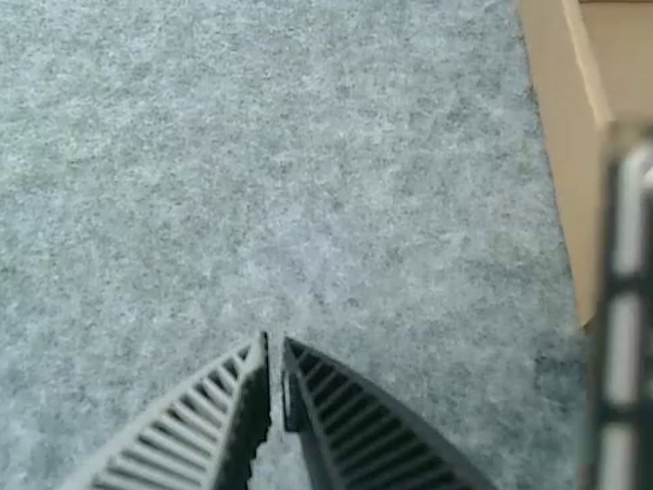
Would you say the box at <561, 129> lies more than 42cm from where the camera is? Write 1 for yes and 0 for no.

0

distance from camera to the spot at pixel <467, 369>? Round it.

16cm

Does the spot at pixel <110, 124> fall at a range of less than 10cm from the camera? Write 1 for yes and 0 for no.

0

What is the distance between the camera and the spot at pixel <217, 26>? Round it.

22cm

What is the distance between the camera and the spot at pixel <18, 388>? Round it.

16cm

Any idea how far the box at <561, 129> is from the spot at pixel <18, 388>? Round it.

17cm

